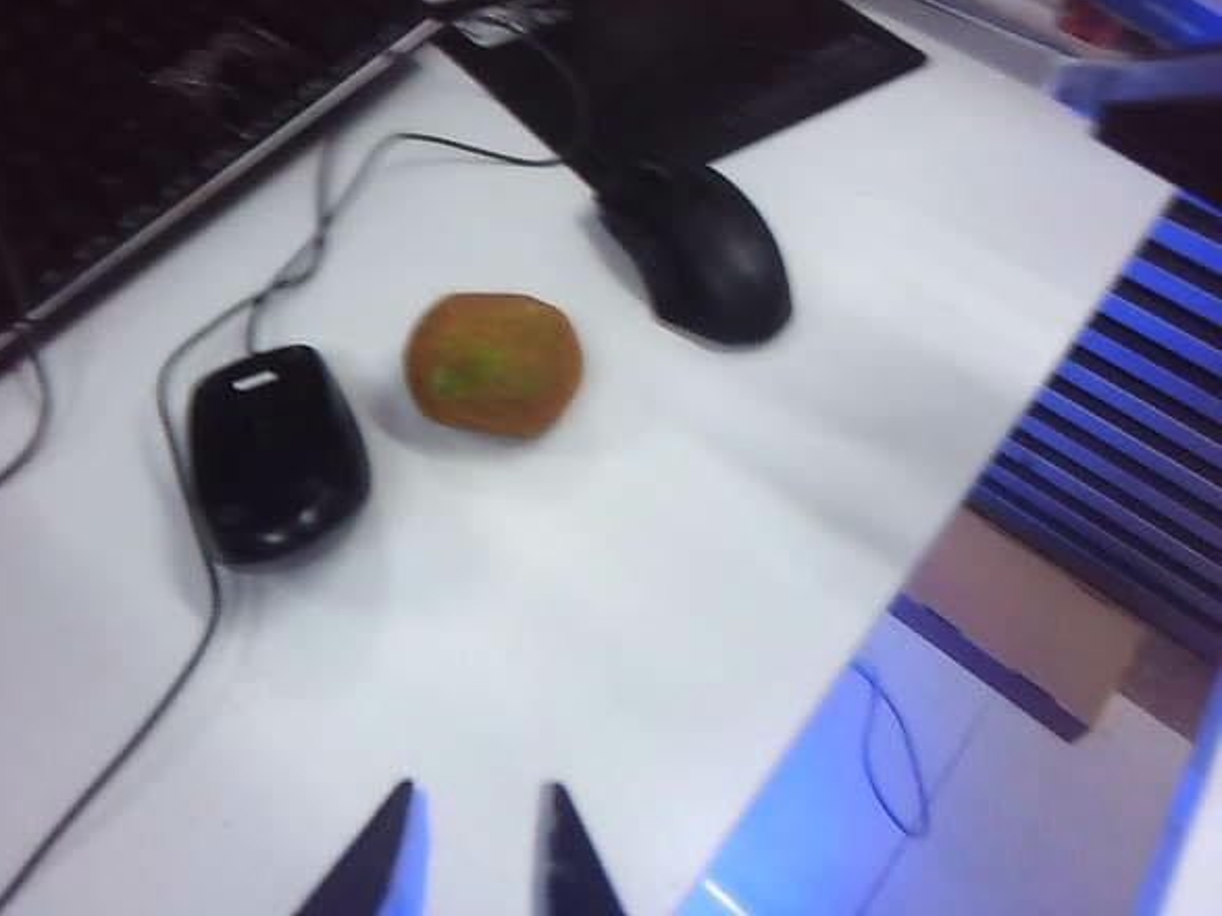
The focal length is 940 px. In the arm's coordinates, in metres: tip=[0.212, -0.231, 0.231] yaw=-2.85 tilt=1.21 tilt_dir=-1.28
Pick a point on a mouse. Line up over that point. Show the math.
Mouse: pixel (279, 469)
Going straight down, the gripper lands: below the image
Gap right in the image: about -0.090 m
Gap up in the image: about 0.157 m
Image right, in the arm's axes = (cos(yaw), sin(yaw)) = (cos(-2.85), sin(-2.85)) = (-0.958, -0.287)
Image up, in the arm's axes = (-sin(yaw), cos(yaw)) = (0.287, -0.958)
Move = gap right * image right + gap up * image up = -0.090 * (-0.958, -0.287) + 0.157 * (0.287, -0.958) = (0.131, -0.125) m
Goal = tip + move = (0.212, -0.231) + (0.131, -0.125) = (0.343, -0.356) m
Length of the move = sqrt(0.131^2 + (-0.125)^2) = 0.181 m
Lined up to begin with (within 0.02 m)? 0.181 >= 0.02, so no
